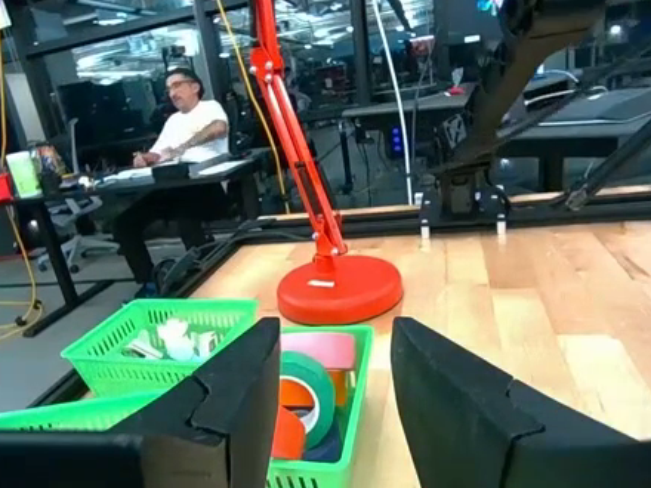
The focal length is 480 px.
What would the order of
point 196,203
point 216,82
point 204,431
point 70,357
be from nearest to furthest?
point 204,431, point 70,357, point 196,203, point 216,82

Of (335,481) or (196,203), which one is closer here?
(335,481)

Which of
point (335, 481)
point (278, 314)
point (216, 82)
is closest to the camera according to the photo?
point (335, 481)

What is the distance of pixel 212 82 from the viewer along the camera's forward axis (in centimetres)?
324.8

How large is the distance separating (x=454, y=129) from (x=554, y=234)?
0.669 ft

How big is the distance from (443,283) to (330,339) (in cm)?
28.1

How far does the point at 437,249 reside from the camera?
0.698 metres

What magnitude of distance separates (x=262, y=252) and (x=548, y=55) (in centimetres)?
48.6

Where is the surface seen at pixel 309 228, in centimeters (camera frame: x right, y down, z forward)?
(-2.9, -2.7, 83.6)

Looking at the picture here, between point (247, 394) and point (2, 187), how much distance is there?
2.639 m

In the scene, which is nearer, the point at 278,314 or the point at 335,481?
the point at 335,481

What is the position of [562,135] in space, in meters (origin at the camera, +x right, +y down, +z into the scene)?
(0.526, -0.242, 1.110)

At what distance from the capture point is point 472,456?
0.066m

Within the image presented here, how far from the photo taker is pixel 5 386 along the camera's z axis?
2.049 metres

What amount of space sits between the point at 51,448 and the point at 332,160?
331.9cm

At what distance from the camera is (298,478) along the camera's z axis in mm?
263

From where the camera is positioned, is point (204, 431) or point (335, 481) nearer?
point (204, 431)

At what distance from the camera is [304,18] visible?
126.63 inches

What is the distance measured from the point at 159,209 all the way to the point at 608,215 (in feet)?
6.330

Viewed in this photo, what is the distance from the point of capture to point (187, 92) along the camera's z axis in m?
2.595

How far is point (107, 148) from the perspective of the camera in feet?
11.541

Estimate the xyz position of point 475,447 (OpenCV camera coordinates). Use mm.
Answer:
(20, 27, 65)

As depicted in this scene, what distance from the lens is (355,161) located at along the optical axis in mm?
3200
